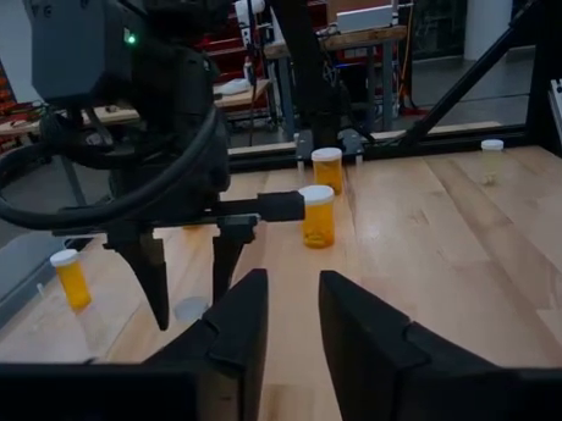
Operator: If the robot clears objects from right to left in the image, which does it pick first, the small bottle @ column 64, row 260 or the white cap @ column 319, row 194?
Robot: the white cap
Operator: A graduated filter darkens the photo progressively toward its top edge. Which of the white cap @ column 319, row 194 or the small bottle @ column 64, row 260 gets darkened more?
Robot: the white cap
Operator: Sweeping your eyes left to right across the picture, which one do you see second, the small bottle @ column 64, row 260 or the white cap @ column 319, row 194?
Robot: the white cap
